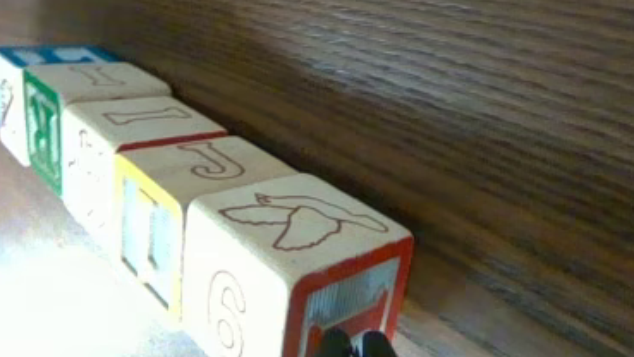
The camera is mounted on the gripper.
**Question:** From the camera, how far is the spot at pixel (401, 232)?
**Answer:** around 104 millimetres

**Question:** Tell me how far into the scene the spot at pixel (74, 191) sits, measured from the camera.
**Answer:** around 147 millimetres

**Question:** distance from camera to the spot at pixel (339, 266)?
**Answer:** around 92 millimetres

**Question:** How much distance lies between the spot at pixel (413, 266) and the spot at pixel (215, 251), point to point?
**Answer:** around 39 millimetres

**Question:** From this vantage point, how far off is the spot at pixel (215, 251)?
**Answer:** around 99 millimetres

